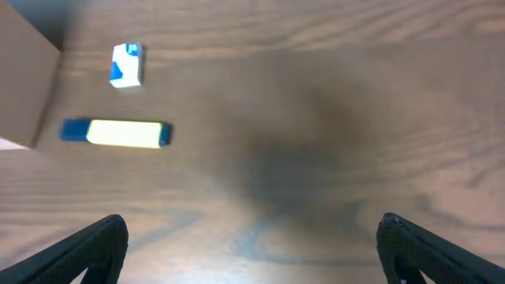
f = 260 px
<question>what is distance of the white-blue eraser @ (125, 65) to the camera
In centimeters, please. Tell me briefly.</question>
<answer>I'd say 29.8 cm.</answer>
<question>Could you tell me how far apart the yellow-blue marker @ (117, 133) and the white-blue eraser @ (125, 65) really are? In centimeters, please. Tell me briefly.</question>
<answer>Close to 8.6 cm.</answer>
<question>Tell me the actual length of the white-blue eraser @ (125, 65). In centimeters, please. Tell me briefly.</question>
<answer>It's about 5.6 cm long.</answer>
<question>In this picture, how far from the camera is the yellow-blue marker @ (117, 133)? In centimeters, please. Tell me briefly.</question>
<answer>The yellow-blue marker @ (117, 133) sits about 27.0 cm away.</answer>
